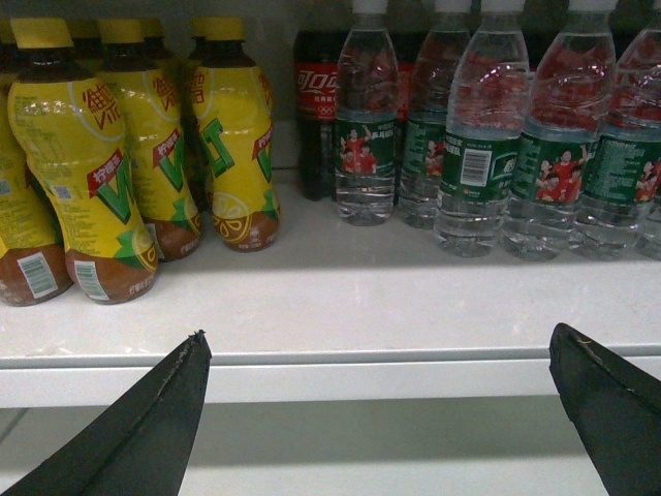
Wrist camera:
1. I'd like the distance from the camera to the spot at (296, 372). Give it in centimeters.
29.3 centimeters
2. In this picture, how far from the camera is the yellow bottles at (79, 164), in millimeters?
275 millimeters
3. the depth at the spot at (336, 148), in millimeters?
439 millimeters
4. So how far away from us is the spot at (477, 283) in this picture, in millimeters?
369 millimeters
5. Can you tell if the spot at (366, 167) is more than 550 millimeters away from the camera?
no
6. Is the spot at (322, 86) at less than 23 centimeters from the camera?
no
